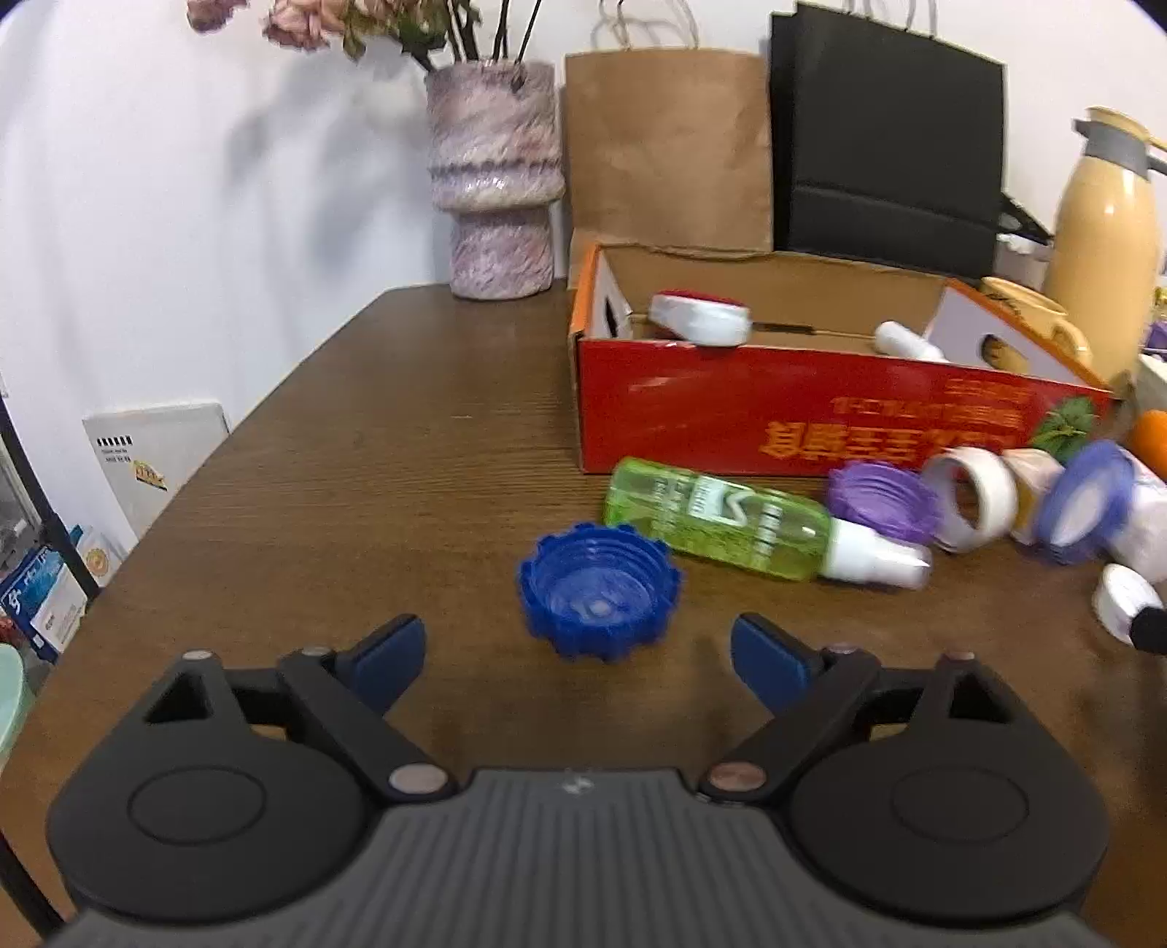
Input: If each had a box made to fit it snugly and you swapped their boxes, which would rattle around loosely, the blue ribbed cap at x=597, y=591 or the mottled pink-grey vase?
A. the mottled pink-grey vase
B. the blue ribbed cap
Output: B.
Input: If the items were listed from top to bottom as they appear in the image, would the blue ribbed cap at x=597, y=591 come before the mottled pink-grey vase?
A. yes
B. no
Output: B.
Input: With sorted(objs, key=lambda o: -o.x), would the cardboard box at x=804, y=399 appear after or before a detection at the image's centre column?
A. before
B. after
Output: A.
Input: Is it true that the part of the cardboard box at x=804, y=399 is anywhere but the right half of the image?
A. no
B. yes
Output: A.
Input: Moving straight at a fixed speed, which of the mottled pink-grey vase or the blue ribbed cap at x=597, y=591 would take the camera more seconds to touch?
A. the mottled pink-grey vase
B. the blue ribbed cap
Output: A.
